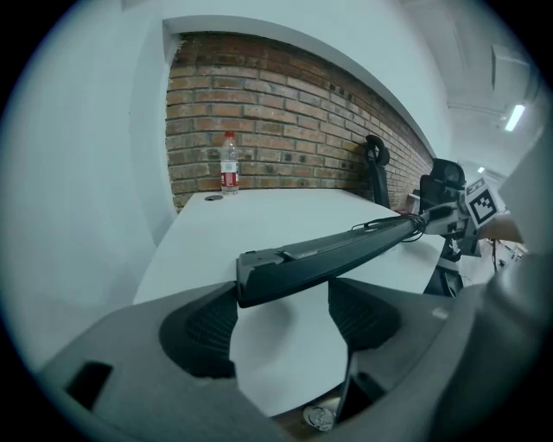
- How far is the spot at x=382, y=153 from me, looking through this camera in meters?
- 0.519 m
- Guess how far the spot at x=254, y=309 is from the lens. Give it in meters.
- 0.124 m
- depth from camera for the spot at x=389, y=165
Give it in meters.
- 0.868 m
- Which sits closer to the camera, the spot at x=183, y=141 or the spot at x=351, y=301, in this frame?
- the spot at x=351, y=301
- Do you think the spot at x=174, y=290 or the spot at x=169, y=160 is closer to the camera?
- the spot at x=174, y=290
